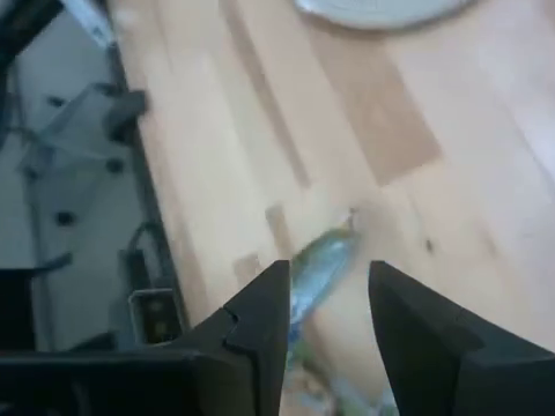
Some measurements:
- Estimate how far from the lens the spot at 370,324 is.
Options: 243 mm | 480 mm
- 243 mm
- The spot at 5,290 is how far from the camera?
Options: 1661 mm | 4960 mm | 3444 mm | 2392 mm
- 1661 mm
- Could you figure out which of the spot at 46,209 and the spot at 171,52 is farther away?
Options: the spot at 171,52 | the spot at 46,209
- the spot at 46,209
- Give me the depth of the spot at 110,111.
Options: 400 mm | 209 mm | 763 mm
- 400 mm
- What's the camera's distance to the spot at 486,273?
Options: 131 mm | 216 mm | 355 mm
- 216 mm
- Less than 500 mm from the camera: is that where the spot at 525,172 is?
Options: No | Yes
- Yes
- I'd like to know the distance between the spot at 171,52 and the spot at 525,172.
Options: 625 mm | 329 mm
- 329 mm
